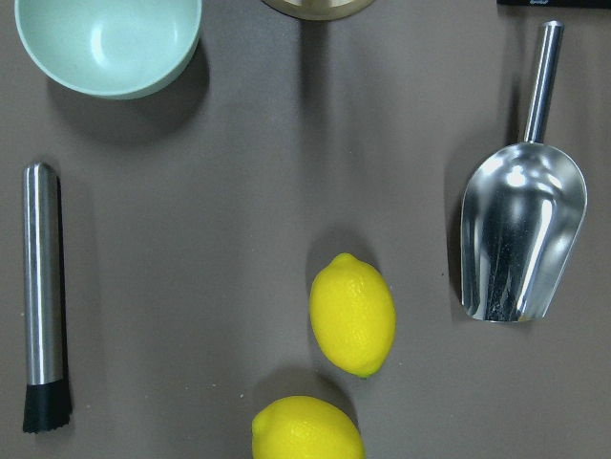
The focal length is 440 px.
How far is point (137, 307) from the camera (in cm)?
36.3
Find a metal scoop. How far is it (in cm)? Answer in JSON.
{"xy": [525, 200], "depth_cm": 35.3}
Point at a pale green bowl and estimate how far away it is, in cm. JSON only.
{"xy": [102, 48], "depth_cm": 36.8}
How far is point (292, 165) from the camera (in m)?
0.376
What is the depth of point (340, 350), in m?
0.315
